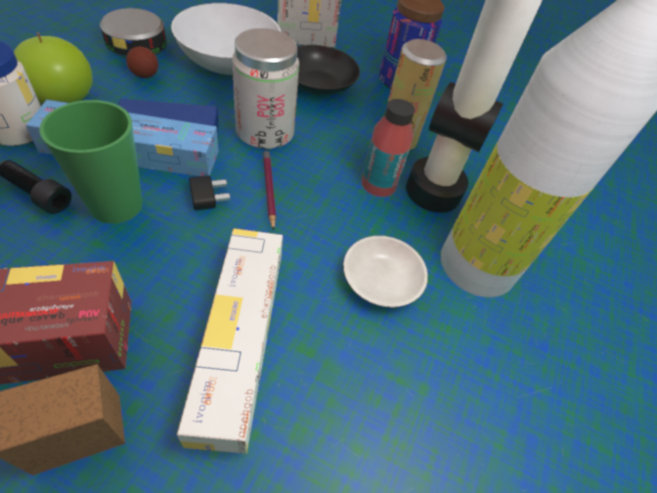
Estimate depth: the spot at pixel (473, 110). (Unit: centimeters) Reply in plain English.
Roughly 43.4 cm.
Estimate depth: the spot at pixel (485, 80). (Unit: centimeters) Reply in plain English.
Roughly 40.4 cm.
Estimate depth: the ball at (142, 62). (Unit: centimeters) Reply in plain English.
Roughly 60.3 cm.
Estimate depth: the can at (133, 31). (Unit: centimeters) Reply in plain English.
Roughly 63.7 cm.
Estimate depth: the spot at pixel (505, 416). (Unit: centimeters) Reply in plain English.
Roughly 39.5 cm.
